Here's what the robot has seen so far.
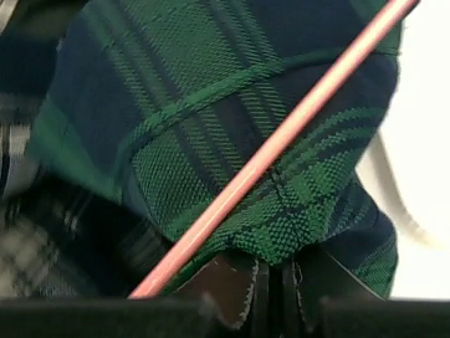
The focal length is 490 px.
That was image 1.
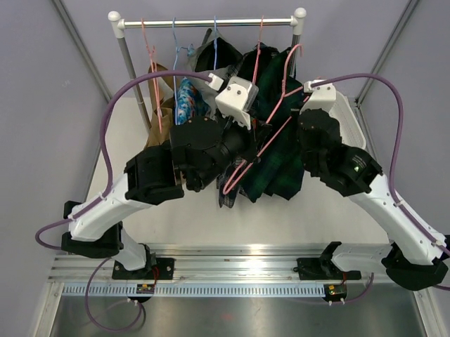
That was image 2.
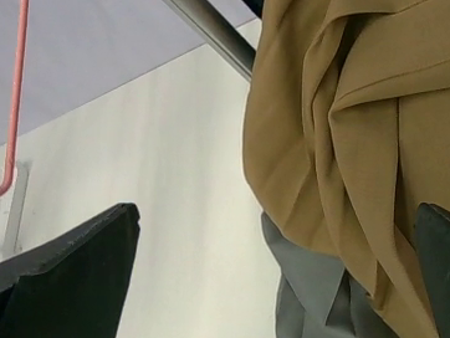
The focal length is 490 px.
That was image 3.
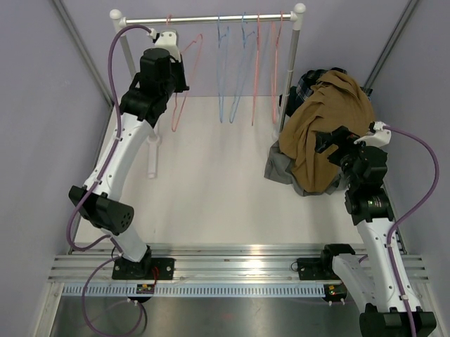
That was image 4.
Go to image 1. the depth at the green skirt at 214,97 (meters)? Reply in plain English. 0.115 metres, roughly.
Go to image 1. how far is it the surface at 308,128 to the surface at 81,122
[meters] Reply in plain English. Around 0.069 metres.
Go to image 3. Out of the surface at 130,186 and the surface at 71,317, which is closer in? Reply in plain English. That's the surface at 71,317.
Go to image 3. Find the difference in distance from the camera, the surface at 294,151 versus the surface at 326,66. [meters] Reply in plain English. Around 0.059 metres deeper.
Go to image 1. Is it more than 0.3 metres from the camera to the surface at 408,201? yes
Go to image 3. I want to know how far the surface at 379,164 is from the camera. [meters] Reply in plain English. It's roughly 0.278 metres from the lens.
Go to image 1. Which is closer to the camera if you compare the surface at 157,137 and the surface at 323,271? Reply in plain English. The surface at 323,271 is the nearer one.
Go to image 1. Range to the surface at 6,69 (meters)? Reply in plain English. The camera is 0.199 metres from the surface at 6,69.
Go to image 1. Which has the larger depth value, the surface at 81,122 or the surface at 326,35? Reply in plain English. Farther: the surface at 81,122
